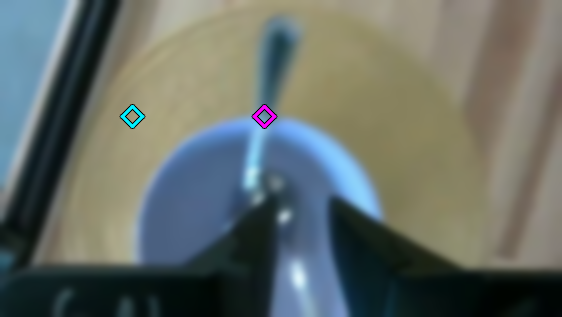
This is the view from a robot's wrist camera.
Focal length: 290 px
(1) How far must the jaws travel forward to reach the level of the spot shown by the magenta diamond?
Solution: 8.1 cm
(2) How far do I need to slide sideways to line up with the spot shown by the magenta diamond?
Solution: left 2.2 cm
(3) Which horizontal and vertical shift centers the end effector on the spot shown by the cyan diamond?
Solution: left 14.2 cm; up 0.8 cm
